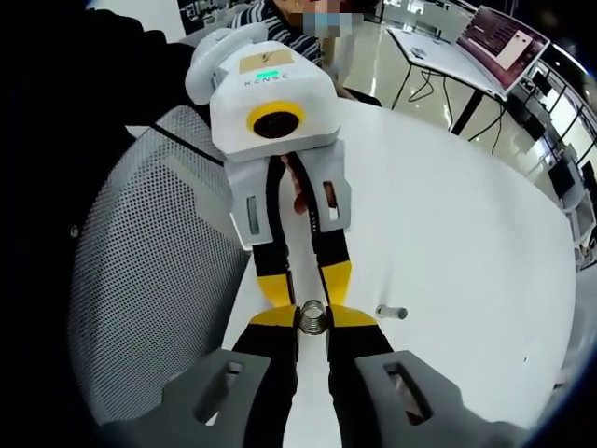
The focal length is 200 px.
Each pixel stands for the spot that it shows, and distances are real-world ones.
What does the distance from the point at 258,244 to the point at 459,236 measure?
289 mm

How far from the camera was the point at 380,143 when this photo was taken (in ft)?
1.016

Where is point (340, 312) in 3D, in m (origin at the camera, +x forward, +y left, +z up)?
(0.099, -0.019, -0.050)

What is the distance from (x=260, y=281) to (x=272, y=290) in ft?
0.034

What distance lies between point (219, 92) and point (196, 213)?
15.0cm

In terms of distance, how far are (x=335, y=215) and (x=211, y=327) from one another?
216 millimetres

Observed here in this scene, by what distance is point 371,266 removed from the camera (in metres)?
0.227

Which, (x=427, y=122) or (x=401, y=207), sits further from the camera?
(x=427, y=122)

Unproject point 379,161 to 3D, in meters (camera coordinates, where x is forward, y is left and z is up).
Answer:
(0.292, -0.117, 0.095)

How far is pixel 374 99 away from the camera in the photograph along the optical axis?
0.794 meters

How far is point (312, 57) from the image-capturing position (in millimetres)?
456

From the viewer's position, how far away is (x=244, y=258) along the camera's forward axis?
0.838ft

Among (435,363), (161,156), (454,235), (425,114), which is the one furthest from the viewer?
(425,114)

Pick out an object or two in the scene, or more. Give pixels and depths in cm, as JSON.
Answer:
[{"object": "loose pin", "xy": [392, 311], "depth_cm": 17.2}]

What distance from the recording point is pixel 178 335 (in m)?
0.166

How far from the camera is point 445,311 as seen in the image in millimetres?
195

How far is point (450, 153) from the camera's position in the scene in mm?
305

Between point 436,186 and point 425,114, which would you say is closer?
point 436,186
